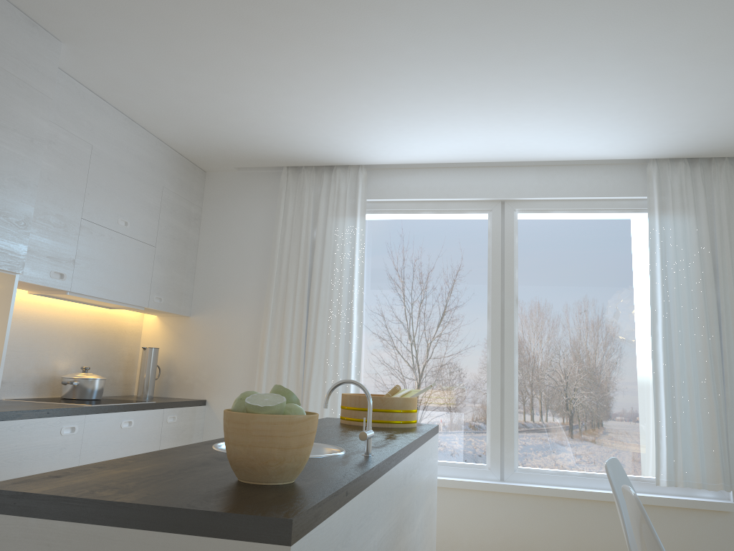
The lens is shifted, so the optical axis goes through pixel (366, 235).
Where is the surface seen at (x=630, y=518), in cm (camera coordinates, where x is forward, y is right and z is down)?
(185, 77, 82)

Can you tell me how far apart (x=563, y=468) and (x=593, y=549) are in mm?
484

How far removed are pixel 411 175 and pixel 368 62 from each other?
64.4 inches

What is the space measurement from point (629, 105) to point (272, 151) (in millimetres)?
2350

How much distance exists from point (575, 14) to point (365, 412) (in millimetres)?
1988

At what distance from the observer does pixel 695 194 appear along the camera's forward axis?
13.9 feet

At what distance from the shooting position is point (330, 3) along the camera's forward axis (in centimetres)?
268

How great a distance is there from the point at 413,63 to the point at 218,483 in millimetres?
2366

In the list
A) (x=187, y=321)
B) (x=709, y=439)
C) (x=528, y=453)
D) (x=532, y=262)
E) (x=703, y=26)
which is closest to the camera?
(x=703, y=26)

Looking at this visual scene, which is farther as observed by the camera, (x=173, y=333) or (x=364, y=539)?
(x=173, y=333)

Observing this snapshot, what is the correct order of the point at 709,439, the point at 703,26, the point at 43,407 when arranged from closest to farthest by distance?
the point at 703,26, the point at 43,407, the point at 709,439

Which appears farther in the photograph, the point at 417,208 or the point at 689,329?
the point at 417,208

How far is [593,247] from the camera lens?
442 centimetres

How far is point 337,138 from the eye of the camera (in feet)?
13.8

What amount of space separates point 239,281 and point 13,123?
2.25 m

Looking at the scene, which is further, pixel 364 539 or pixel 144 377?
pixel 144 377

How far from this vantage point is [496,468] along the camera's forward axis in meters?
4.20

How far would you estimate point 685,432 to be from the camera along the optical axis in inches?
152

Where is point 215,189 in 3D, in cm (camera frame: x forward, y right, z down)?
(502, -120, -37)

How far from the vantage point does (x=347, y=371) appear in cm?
442

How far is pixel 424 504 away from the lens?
271cm

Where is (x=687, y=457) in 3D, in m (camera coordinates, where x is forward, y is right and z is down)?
(3.83, 1.94, 1.34)

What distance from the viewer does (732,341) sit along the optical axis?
3965mm
